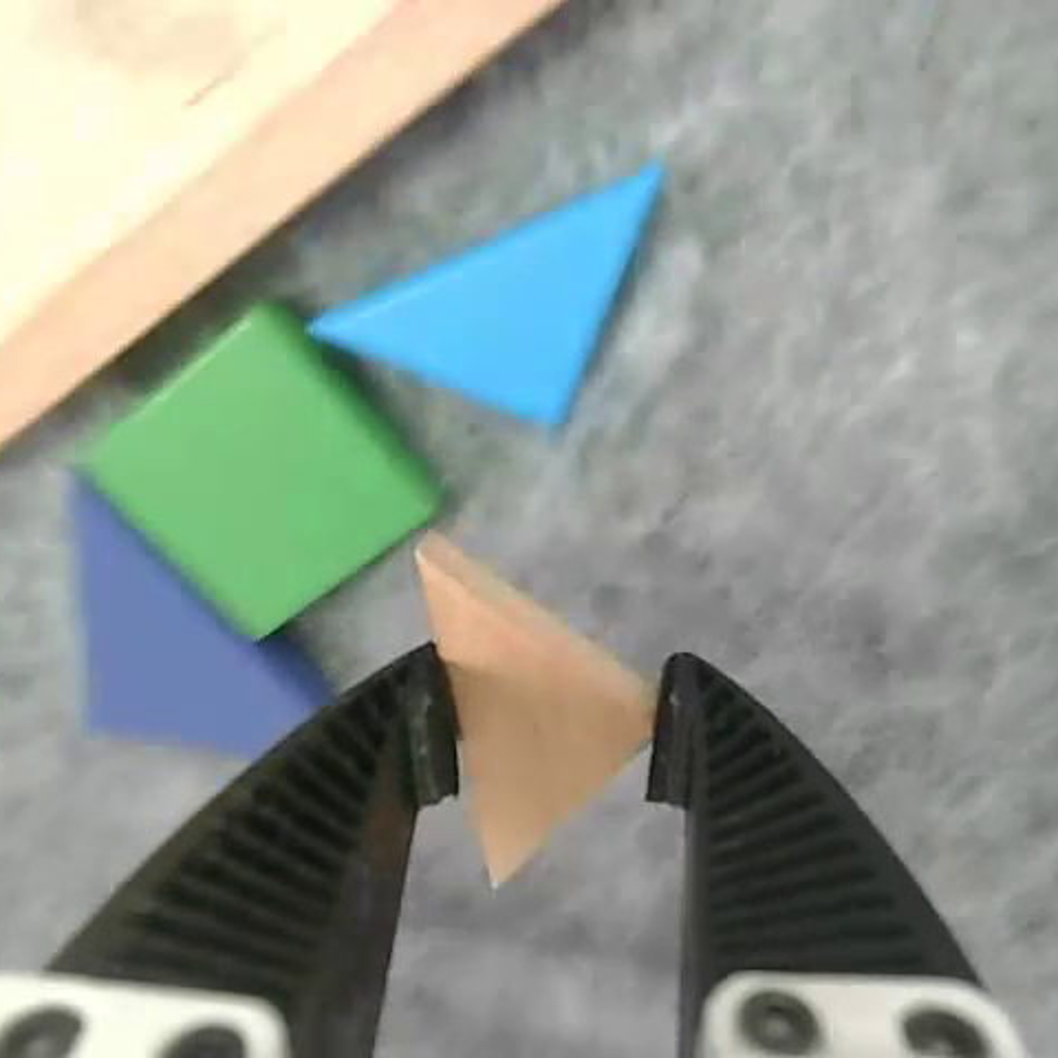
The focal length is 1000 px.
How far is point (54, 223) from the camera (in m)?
0.134
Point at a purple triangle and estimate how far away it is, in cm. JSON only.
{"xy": [162, 640], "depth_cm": 15.6}
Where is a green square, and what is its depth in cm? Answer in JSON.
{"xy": [258, 468], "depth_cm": 14.2}
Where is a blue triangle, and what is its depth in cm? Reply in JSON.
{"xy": [501, 320], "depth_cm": 13.1}
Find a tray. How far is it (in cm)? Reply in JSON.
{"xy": [214, 210], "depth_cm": 12.5}
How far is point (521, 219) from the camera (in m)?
0.133
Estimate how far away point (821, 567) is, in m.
0.155
